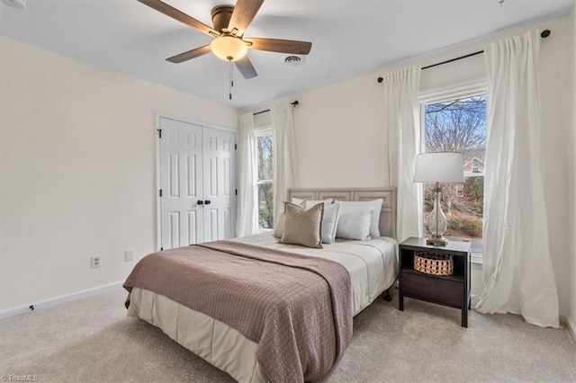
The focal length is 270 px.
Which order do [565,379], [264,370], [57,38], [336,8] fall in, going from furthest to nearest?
[57,38] → [336,8] → [565,379] → [264,370]

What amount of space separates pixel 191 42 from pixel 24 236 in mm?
2454

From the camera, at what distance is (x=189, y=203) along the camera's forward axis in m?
4.02

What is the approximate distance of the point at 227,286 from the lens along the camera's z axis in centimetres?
160

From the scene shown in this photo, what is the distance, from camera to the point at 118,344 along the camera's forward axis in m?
2.00

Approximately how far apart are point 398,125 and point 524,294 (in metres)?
1.91

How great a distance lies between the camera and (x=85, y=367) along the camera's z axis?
175 cm

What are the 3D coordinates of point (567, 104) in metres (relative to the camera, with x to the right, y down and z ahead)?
(2.30, -0.72, 2.24)

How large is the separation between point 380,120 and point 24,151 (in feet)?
12.1

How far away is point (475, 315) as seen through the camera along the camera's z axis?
7.88 feet

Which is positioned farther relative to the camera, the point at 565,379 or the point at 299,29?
the point at 299,29

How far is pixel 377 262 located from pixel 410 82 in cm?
196

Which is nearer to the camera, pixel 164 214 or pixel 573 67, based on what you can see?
pixel 573 67

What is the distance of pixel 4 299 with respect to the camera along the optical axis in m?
2.48

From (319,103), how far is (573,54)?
243 cm

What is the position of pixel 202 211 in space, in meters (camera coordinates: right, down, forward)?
(-1.32, 0.31, 4.20)

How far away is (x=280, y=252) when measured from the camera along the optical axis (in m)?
2.26

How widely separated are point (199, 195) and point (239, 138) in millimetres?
1238

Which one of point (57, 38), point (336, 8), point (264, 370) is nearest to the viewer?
point (264, 370)

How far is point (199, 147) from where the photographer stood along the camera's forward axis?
13.6 feet

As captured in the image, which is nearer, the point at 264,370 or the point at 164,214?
the point at 264,370

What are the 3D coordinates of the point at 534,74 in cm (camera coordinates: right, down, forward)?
(207, -99, 228)

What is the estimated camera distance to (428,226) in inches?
101
